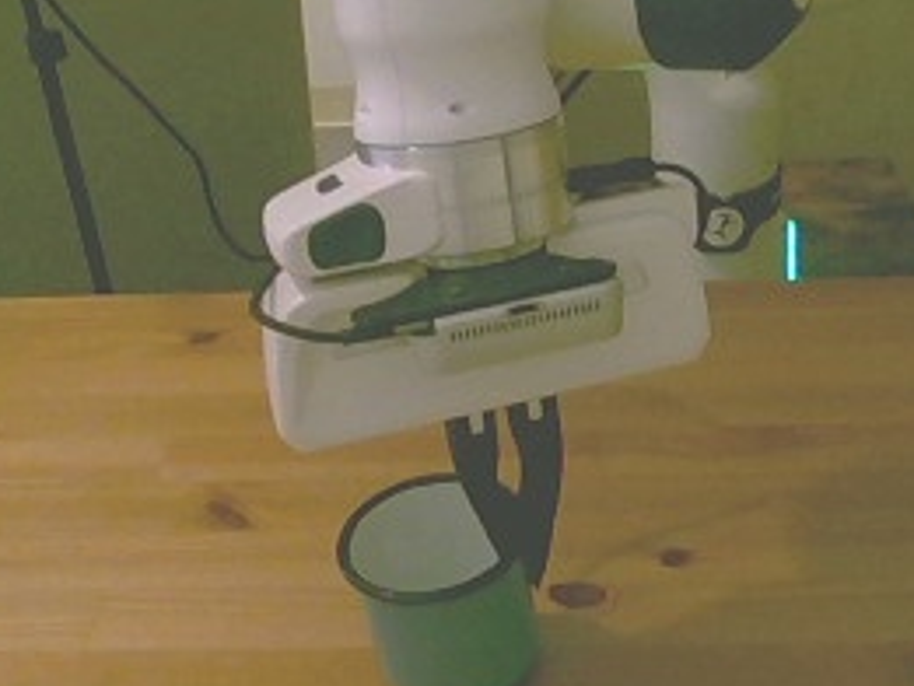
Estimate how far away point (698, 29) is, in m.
0.56
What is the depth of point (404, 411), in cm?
59.4
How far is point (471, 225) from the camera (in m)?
0.55
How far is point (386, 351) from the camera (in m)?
0.58
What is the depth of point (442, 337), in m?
0.59
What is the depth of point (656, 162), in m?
0.60
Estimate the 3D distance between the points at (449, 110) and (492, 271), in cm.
7.1
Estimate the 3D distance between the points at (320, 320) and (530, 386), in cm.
10.0
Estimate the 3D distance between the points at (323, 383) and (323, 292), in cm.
4.3
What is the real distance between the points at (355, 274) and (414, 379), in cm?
5.7
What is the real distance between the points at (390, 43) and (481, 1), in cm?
3.9
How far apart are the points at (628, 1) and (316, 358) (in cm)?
19.6
